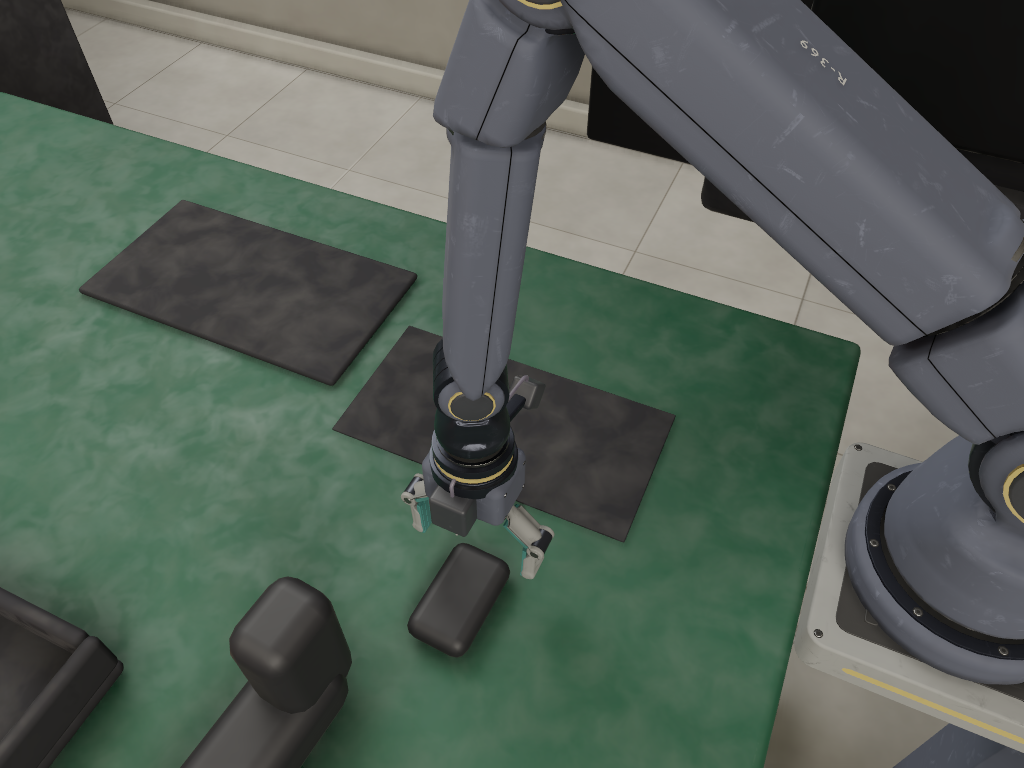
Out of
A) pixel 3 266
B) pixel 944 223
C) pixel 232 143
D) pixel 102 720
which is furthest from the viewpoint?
pixel 232 143

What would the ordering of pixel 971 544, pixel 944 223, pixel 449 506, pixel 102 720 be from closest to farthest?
1. pixel 944 223
2. pixel 971 544
3. pixel 449 506
4. pixel 102 720

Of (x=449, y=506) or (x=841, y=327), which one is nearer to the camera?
(x=449, y=506)

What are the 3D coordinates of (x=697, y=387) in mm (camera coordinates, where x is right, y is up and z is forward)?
(207, -4, 901)

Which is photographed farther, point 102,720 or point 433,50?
point 433,50

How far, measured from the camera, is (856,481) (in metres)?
0.523

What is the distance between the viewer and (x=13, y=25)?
1814mm

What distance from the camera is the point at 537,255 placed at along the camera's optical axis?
1045mm

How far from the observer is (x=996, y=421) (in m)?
0.341

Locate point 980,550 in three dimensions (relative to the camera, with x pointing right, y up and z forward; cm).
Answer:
(22.8, -8.1, 39.3)

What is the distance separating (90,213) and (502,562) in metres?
0.783

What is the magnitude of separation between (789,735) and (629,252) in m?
1.256

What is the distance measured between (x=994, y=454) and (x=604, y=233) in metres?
1.916

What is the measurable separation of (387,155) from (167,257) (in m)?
1.535

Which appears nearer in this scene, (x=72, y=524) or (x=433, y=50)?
(x=72, y=524)

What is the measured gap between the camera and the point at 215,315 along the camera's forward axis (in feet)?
3.151

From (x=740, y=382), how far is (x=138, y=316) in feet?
2.348

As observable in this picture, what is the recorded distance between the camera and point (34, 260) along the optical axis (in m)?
1.039

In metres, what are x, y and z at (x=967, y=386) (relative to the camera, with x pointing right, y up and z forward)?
(0.191, -0.001, 0.337)

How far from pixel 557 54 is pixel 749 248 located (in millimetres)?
1935

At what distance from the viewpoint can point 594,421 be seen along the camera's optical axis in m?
0.866

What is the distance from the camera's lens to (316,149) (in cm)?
248.5

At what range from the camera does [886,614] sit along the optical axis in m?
0.448
